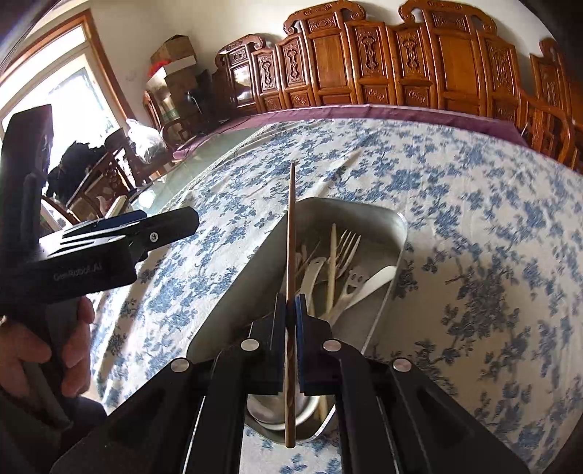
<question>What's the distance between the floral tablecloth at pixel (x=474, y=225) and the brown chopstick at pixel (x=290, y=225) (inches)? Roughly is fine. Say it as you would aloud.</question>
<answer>Nine inches</answer>
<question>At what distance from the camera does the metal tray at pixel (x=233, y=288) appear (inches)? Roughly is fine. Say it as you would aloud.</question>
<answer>Seven inches</answer>
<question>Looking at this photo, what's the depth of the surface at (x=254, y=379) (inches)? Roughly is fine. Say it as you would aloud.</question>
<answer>Three inches</answer>
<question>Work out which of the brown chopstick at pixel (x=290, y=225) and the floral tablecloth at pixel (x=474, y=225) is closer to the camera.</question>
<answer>The brown chopstick</answer>
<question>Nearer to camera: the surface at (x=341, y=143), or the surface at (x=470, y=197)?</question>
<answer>The surface at (x=470, y=197)</answer>
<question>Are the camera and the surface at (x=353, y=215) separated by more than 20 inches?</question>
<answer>No</answer>
